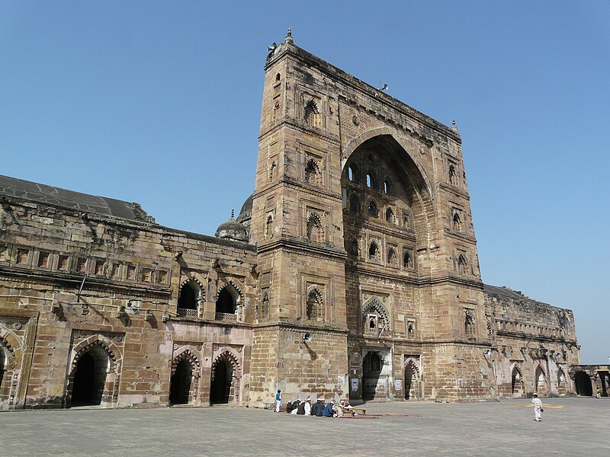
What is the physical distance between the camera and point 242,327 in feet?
66.7

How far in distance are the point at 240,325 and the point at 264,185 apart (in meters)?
6.20

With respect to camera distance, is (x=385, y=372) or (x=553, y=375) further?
(x=553, y=375)

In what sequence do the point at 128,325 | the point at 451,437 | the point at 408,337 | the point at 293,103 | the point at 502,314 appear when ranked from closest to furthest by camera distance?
the point at 451,437 → the point at 128,325 → the point at 293,103 → the point at 408,337 → the point at 502,314

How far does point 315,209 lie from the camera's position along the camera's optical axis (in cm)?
2173

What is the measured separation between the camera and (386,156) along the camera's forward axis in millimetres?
28750

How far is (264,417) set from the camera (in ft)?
50.4

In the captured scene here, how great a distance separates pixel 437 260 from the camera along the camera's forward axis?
27.7m

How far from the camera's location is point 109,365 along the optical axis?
17.2 meters

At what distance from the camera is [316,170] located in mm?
22594

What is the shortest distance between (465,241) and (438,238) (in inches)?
84.2

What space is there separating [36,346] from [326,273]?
11082mm

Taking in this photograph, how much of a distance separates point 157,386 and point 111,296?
3656mm

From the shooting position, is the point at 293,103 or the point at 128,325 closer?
the point at 128,325

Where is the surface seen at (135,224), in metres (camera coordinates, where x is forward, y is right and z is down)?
(18.55, -6.37, -0.16)

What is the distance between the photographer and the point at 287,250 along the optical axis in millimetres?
20031

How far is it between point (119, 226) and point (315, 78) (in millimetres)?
11736

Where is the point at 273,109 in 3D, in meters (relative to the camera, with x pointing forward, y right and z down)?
(22.81, -1.46, -5.51)

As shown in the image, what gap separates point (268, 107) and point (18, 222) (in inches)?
463

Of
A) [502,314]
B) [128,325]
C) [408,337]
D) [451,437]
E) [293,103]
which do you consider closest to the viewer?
[451,437]

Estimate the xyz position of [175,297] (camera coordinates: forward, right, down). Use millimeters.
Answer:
(18922, -4953, 2644)

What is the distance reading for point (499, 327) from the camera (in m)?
34.7
